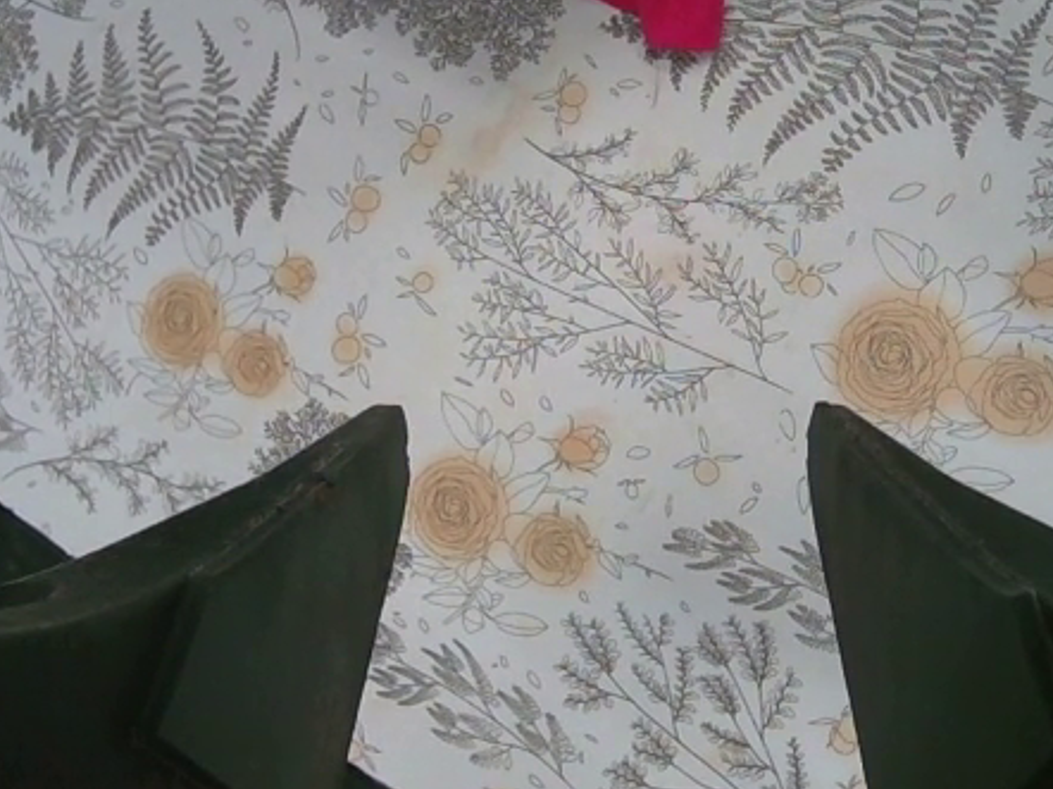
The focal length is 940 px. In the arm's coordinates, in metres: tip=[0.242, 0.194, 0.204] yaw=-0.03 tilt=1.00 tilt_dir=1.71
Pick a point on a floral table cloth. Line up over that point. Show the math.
Floral table cloth: at (241, 153)
Spot straight below the gripper: (754, 416)
Offset right in the image ≈ -0.212 m
Offset up in the image ≈ 0.111 m
Image right, in the arm's axes = (cos(yaw), sin(yaw)) = (cos(-0.03), sin(-0.03)) = (1.000, -0.030)
Image up, in the arm's axes = (-sin(yaw), cos(yaw)) = (0.030, 1.000)
Move = offset right * image right + offset up * image up = -0.212 * (1.000, -0.030) + 0.111 * (0.030, 1.000) = (-0.209, 0.117) m
Target = tip + move = (0.242, 0.194) + (-0.209, 0.117) = (0.033, 0.311) m
Distance to move = sqrt((-0.209)^2 + 0.117^2) = 0.240 m
Lined up before the move (within 0.02 m)? 0.240 >= 0.02, so no
